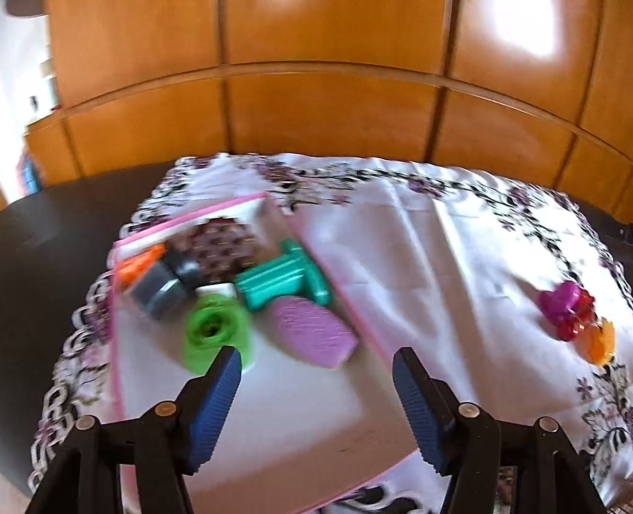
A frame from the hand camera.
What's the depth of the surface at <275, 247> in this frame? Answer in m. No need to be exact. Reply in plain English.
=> Seen from the camera, the surface at <275, 247> lies at a depth of 0.30 m.
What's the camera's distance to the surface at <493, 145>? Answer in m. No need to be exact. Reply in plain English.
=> Relative to the camera, the surface at <493, 145> sits at a depth of 0.50 m.
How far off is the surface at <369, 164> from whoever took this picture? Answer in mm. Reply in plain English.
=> Seen from the camera, the surface at <369, 164> lies at a depth of 459 mm.
